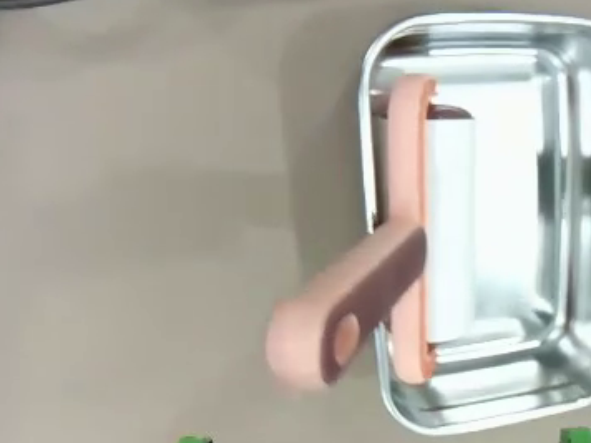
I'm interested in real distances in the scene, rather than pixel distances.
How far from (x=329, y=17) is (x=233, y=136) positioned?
0.072m

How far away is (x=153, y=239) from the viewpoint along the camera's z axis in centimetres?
29.0

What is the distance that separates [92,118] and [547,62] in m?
0.223

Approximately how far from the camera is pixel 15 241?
0.284 m

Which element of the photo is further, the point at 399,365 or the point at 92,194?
the point at 92,194

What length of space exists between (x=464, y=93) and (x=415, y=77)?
0.062 meters

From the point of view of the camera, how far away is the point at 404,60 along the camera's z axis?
10.84 inches

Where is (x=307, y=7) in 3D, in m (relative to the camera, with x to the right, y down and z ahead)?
(0.004, -0.101, 0.272)

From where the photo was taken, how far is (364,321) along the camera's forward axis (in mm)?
168

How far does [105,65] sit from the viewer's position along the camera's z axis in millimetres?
271

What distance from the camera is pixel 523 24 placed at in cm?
22.8

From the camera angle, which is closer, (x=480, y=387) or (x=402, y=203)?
(x=402, y=203)

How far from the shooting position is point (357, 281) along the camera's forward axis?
0.545 feet

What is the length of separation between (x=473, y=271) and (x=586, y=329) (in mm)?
85

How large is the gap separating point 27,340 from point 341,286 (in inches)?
8.23

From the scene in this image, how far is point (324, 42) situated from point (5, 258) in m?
0.190

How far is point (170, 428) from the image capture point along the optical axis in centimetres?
31.1

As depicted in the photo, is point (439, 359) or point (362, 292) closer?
point (362, 292)

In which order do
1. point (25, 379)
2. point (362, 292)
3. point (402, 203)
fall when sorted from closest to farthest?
point (362, 292) → point (402, 203) → point (25, 379)

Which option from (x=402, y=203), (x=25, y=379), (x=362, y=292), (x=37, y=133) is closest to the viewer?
(x=362, y=292)

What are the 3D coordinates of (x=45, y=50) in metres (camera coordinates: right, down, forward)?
(-0.121, -0.083, 0.267)

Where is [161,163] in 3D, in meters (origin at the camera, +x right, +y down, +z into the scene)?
(-0.064, -0.028, 0.283)

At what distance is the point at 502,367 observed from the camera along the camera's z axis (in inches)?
11.77
